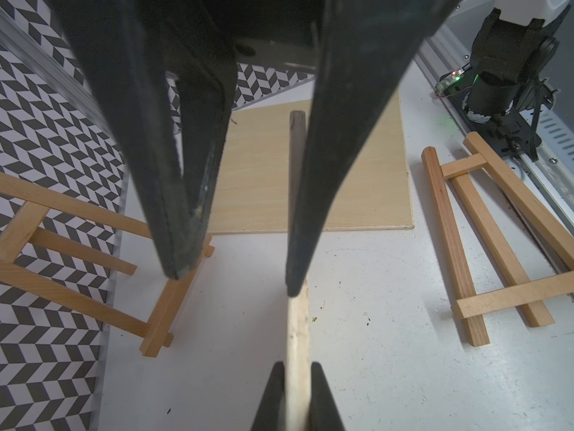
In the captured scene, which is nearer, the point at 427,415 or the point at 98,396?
the point at 427,415

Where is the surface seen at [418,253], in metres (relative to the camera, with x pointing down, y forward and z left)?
(0.052, 0.360, -0.189)

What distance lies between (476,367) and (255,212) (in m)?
0.364

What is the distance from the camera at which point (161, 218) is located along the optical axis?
2.58 inches

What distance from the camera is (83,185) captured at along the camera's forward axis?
49.2cm

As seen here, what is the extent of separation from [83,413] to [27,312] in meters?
0.178

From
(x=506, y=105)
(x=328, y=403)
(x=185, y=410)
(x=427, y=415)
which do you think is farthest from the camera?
(x=506, y=105)

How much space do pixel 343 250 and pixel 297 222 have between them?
13.01 inches

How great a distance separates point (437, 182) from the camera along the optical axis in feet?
1.210

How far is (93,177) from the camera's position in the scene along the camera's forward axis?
1.698 feet

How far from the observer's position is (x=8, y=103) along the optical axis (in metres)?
0.390

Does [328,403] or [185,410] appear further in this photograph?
[185,410]

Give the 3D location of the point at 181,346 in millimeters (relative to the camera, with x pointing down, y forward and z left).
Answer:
(199, 378, 173)

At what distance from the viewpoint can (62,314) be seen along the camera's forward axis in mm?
384

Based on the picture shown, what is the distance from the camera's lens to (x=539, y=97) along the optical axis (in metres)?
0.373

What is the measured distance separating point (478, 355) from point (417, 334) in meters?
0.068

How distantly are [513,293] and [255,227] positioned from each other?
355 millimetres

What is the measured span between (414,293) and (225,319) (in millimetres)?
282

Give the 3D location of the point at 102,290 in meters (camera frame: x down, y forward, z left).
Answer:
(0.140, 0.457, 0.370)

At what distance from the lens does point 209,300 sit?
0.397 m

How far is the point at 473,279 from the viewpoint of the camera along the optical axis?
1.089 ft

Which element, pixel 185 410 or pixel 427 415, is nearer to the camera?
pixel 427 415

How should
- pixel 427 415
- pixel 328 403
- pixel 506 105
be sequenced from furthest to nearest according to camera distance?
pixel 506 105 → pixel 427 415 → pixel 328 403
